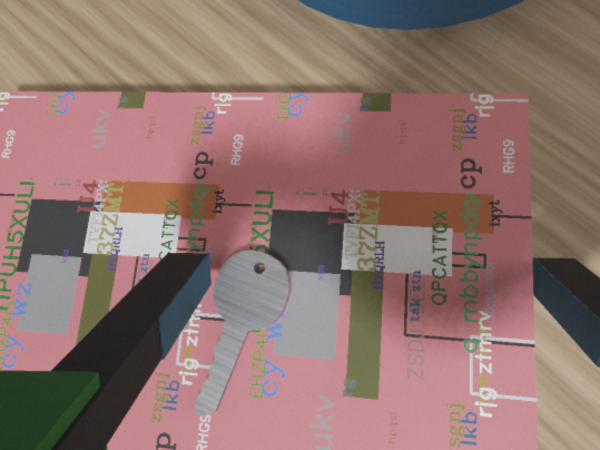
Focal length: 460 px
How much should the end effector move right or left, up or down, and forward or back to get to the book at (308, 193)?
Head 2.1 centimeters to the left, 2.2 centimeters up and 1.6 centimeters forward.

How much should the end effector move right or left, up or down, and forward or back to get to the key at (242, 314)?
Head 4.2 centimeters to the left, 1.5 centimeters down and 0.3 centimeters back.

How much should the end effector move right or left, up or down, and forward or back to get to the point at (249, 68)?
Head 4.7 centimeters to the left, 6.6 centimeters up and 5.5 centimeters forward.

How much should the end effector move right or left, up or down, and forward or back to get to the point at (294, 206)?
Head 2.6 centimeters to the left, 1.8 centimeters up and 1.5 centimeters forward.

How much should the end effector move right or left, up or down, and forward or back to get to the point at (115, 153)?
Head 9.6 centimeters to the left, 3.4 centimeters up and 3.3 centimeters forward.

